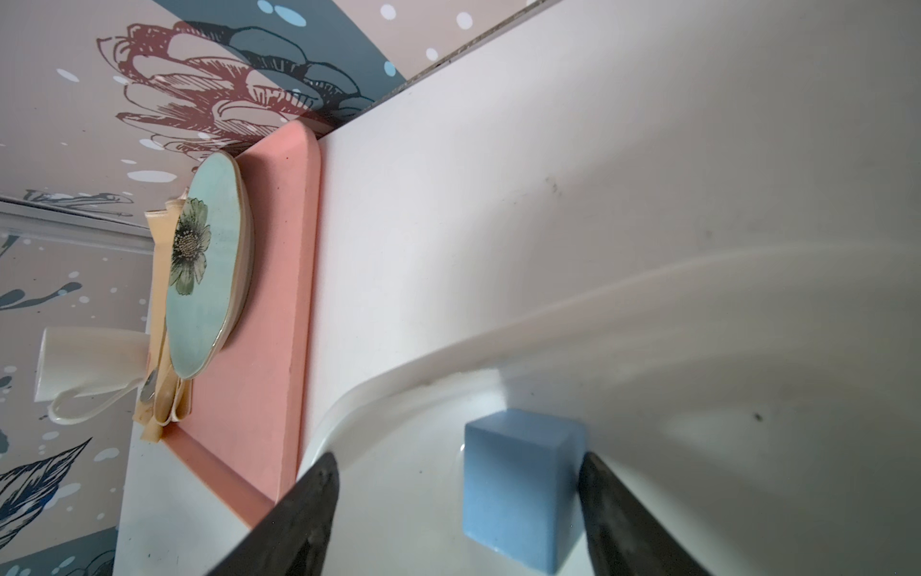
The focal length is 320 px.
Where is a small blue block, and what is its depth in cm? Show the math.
Location: (523, 449)
Opposite edges: (464, 489), (577, 493)
Apparent size = sqrt((577 - 464)^2 + (493 - 489)^2) = 113 px
Actual size ≈ 3.2 cm
Distance = focal length * actual size / apparent size = 320 * 3.2 / 113 = 9.1 cm
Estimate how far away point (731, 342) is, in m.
0.090
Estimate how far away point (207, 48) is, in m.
0.211
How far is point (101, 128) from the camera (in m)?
0.300
